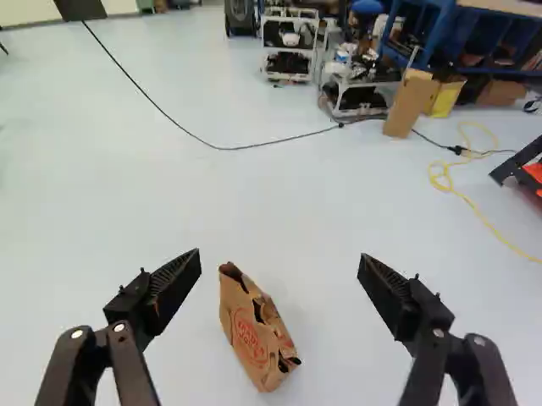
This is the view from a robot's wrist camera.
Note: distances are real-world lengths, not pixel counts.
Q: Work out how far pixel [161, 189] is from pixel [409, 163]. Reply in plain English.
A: The estimated distance from pixel [409, 163] to pixel [161, 189] is 5.7 ft.
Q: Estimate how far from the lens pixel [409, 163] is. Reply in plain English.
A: The photo places pixel [409, 163] at a depth of 4.8 ft.
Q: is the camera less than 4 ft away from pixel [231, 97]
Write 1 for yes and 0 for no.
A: 0
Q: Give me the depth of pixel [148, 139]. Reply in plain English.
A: The camera is separated from pixel [148, 139] by 5.3 ft.
